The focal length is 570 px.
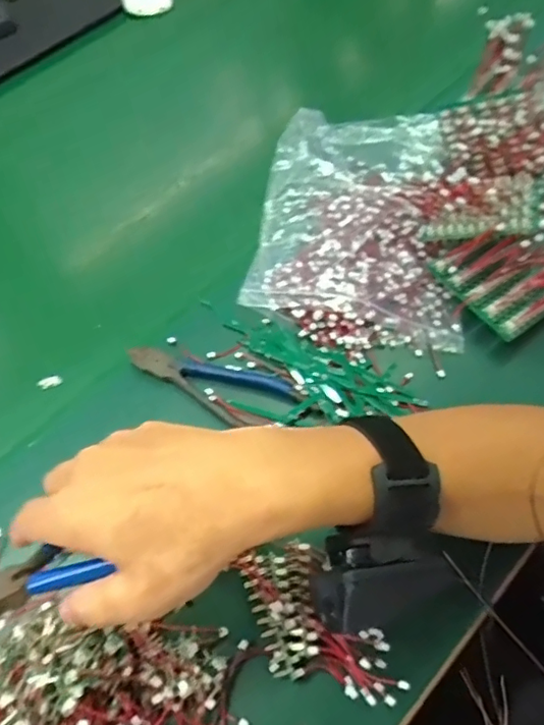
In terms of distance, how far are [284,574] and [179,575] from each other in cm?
12.1

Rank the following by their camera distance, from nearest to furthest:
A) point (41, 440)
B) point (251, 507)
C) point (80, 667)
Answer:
point (251, 507) → point (80, 667) → point (41, 440)

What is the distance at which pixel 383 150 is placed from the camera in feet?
1.744

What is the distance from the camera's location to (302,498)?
24.5 centimetres

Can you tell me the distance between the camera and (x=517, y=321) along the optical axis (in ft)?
1.377

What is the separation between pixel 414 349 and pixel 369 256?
8.3cm

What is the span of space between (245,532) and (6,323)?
57.3 centimetres

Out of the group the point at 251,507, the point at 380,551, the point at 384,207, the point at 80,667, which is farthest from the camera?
the point at 384,207

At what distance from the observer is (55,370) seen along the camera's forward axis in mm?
736

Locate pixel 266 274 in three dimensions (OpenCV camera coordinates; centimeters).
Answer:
(-0.4, -7.0, 45.6)

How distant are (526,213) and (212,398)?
26.9 cm

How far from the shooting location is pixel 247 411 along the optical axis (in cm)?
41.6

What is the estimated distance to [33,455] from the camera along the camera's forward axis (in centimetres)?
42.6

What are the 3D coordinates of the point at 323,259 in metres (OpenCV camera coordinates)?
(0.041, -0.083, 0.461)

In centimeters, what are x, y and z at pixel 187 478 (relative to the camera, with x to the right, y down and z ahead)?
(-3.6, 5.0, 24.6)

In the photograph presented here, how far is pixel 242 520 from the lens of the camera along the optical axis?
24.0 centimetres

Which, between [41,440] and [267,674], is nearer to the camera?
[267,674]

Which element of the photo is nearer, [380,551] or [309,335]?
[380,551]

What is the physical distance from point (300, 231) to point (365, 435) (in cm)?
26.3

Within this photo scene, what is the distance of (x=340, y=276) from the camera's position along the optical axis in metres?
0.439

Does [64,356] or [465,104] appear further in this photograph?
[64,356]

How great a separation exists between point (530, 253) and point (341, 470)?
29.3cm

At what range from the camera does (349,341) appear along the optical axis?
42.3cm
